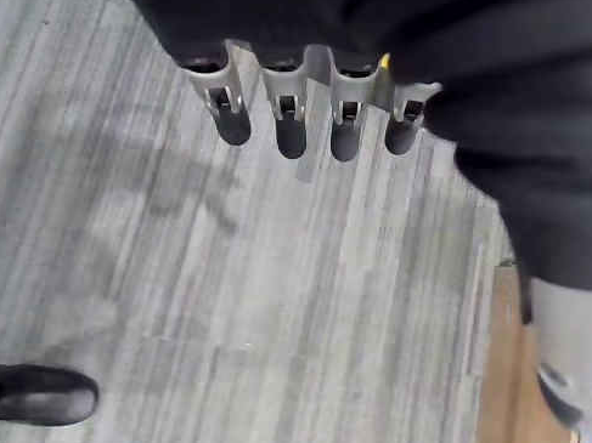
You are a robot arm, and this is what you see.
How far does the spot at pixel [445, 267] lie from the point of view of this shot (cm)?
about 74.2 centimetres

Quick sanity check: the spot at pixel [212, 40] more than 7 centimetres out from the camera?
yes

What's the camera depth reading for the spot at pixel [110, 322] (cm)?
about 56.4 centimetres

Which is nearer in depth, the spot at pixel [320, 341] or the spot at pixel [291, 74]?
the spot at pixel [291, 74]

